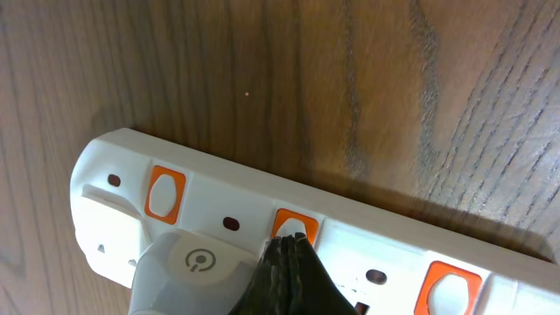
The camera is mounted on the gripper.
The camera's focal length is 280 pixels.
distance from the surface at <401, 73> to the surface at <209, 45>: 70 millimetres
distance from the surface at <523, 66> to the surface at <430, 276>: 70 millimetres
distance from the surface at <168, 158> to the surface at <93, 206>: 43 millimetres
